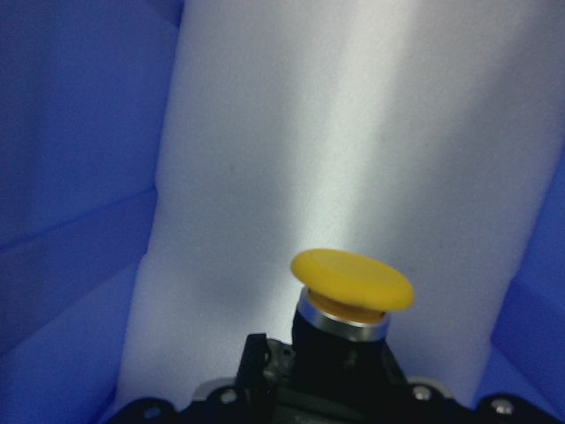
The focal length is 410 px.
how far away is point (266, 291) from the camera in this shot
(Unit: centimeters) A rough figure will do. 20
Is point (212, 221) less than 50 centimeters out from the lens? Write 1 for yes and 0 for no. 1
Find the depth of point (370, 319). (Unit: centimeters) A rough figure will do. 13
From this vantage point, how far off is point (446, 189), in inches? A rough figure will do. 7
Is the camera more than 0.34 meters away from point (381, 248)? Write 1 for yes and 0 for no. 0
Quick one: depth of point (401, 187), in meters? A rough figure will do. 0.19
